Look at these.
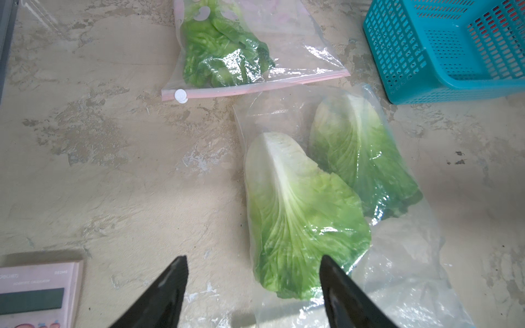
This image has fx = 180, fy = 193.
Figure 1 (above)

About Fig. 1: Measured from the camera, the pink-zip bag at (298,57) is 27.3 centimetres away.
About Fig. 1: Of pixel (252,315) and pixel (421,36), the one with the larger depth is pixel (421,36).
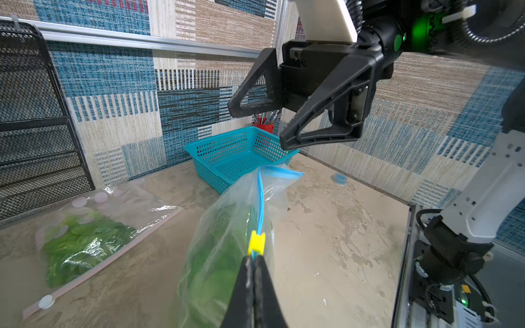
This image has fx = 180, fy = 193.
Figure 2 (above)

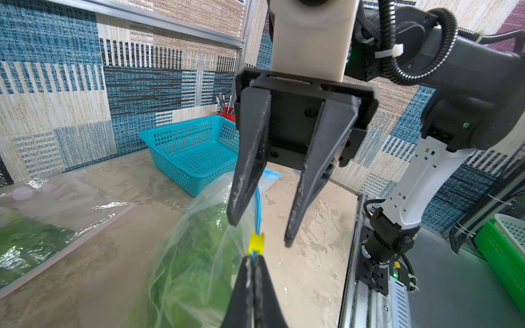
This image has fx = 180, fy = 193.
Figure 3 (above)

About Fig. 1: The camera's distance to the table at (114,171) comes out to 24.7 centimetres.
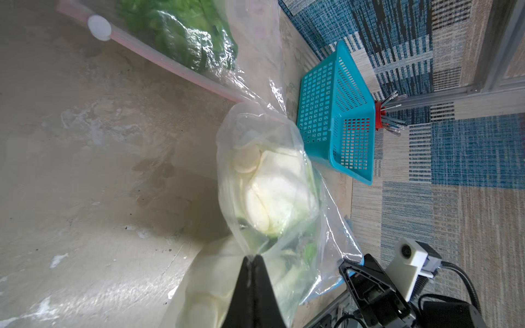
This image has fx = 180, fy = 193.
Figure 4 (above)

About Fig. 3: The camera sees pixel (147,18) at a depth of 48.8 centimetres.
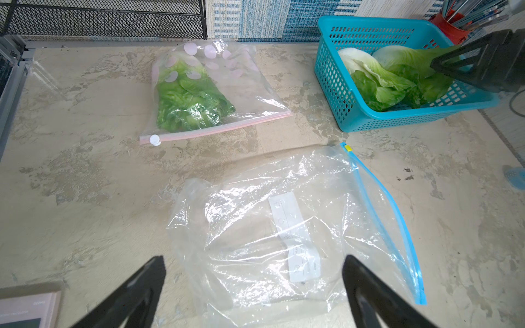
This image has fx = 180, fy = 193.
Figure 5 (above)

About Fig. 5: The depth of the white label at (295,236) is 31.3 centimetres.
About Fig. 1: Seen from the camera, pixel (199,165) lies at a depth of 26.7 centimetres.
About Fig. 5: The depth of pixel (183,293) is 26.0 centimetres.
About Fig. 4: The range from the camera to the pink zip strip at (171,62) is 18.6 centimetres.
